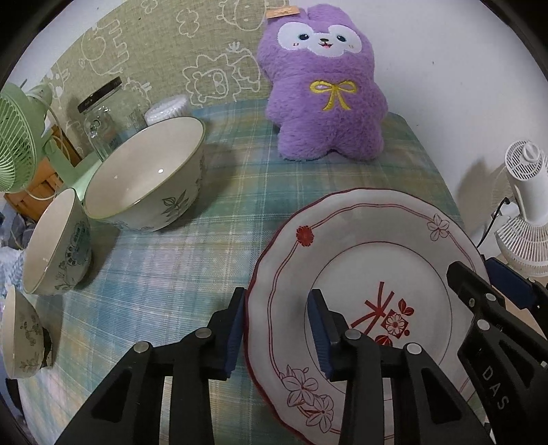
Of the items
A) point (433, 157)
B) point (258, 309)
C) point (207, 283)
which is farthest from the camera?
point (433, 157)

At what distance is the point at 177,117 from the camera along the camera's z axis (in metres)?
0.17

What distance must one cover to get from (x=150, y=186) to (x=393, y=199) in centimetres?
22.2

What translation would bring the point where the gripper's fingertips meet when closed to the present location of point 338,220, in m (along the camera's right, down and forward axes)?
(0.043, -0.047, 0.009)

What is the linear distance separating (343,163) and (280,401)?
21.3 cm

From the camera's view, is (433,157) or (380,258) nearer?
(380,258)

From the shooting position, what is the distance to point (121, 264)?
17.0cm

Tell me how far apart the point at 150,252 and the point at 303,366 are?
0.535 ft

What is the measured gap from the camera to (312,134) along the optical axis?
0.18m

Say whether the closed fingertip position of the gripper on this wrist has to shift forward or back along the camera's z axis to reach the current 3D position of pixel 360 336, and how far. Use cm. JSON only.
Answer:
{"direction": "back", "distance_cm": 5.8}

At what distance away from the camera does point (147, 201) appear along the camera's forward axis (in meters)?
0.12

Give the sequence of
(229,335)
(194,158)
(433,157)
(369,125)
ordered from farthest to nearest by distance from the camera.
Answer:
(433,157), (369,125), (194,158), (229,335)

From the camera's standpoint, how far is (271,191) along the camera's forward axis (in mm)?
193

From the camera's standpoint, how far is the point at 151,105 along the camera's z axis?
0.28 meters

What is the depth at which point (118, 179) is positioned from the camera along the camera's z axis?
162 millimetres

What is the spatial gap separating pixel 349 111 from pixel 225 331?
0.20m

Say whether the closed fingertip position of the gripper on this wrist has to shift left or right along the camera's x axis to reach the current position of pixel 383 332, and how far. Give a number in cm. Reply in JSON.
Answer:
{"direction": "right", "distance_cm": 7.1}

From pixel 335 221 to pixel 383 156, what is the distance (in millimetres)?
138

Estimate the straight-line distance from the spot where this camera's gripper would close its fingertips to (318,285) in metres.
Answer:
0.03

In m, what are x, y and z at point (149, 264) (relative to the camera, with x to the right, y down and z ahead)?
(-0.115, 0.023, 0.167)

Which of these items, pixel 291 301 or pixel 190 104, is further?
pixel 190 104

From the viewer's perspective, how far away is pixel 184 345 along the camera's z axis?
66mm

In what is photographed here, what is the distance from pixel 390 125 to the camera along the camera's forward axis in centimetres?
24.5

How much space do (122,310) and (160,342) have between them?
5.3 cm

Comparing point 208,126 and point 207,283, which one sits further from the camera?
point 208,126

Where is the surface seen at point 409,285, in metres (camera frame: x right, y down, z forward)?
(0.098, 0.034, 0.130)

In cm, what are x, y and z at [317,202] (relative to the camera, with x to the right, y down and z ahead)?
(2.8, -2.5, 14.0)
